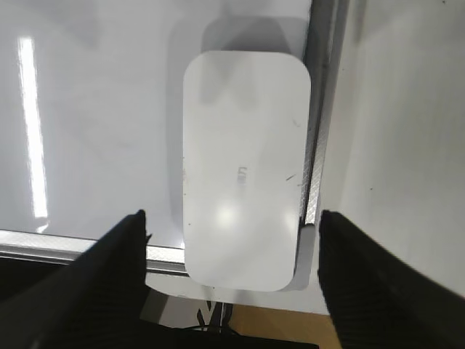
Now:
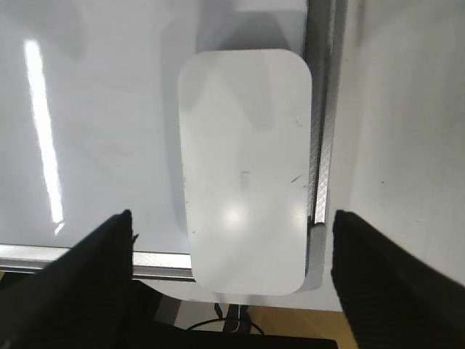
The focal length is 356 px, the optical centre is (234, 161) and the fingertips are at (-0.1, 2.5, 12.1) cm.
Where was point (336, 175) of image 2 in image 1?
[328, 179]
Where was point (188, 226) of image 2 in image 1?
[184, 219]
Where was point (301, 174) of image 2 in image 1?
[296, 174]
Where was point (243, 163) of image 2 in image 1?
[241, 161]
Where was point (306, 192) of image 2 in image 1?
[299, 192]
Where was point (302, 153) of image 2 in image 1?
[298, 152]
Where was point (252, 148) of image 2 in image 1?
[251, 146]
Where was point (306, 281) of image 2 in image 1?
[294, 280]
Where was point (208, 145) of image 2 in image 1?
[208, 141]
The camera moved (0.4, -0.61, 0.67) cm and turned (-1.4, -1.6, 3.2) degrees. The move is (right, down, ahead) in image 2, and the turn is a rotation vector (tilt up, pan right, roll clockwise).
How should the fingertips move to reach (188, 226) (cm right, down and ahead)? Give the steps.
In image 1: (184, 219)
Lens distortion: small
With the camera's turn undone = (184, 219) rotated by (1.4, 1.6, -3.2) degrees = (197, 212)
Shift in y = 212 - 226 = -14 px
Pixels from centre = 212 - 161 = 51 px
Depth = (focal length * move down - pixels from centre * move ahead) / shift = (356 * (-0.61) - 51 * 0.67) / (-14) = (-217.16 - 34.17) / (-14) = -251.33 / (-14) = 18.0 cm
Right of the camera = (x - centre x) * depth / focal length = (188 - 234) * 18.0 / 356 = -2.3 cm
Down from the camera = (y - centre y) * depth / focal length = (226 - 161) * 18.0 / 356 = 3.3 cm
From the fingertips = (right, down, depth) - fingertips = (-2.3, 3.3, 18.0) - (-0.1, 2.5, 12.1) = (-2.2, 0.8, 5.9) cm
Between the fingers? no
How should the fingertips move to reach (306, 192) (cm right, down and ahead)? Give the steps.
In image 1: (299, 192)
Lens distortion: small
With the camera's turn undone = (299, 192) rotated by (1.4, 1.6, -3.2) degrees = (311, 179)
Shift in y = 179 - 192 = -13 px
Pixels from centre = 179 - 161 = 18 px
Depth = (focal length * move down - pixels from centre * move ahead) / shift = (356 * (-0.61) - 18 * 0.67) / (-13) = (-217.16 - 12.06) / (-13) = -229.22 / (-13) = 17.6 cm
Right of the camera = (x - centre x) * depth / focal length = (306 - 234) * 17.6 / 356 = 3.6 cm
Down from the camera = (y - centre y) * depth / focal length = (192 - 161) * 17.6 / 356 = 1.5 cm
From the fingertips = (right, down, depth) - fingertips = (3.6, 1.5, 17.6) - (-0.1, 2.5, 12.1) = (3.7, -1.0, 5.5) cm
Between the fingers? no
